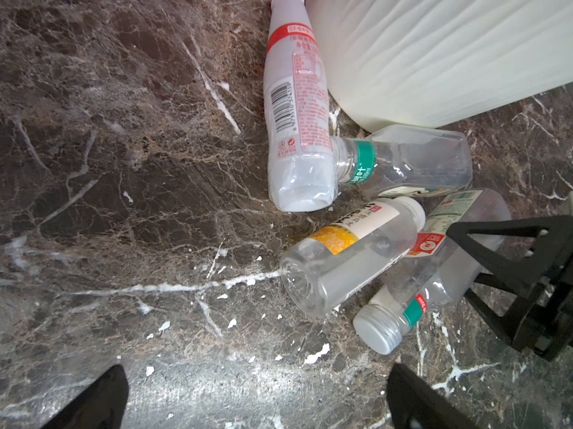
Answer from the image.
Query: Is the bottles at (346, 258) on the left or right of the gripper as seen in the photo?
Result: right
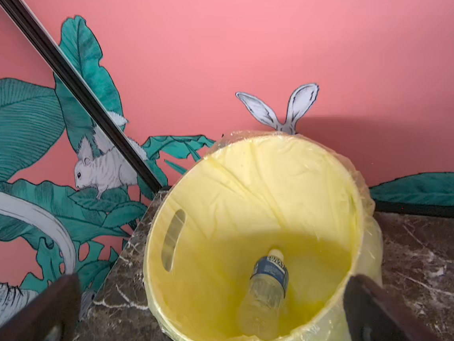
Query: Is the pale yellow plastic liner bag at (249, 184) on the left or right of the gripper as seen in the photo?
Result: right
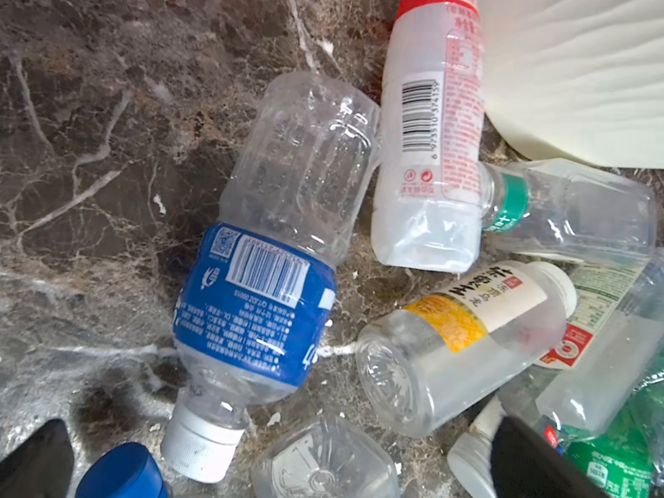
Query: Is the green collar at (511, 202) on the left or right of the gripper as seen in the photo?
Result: right
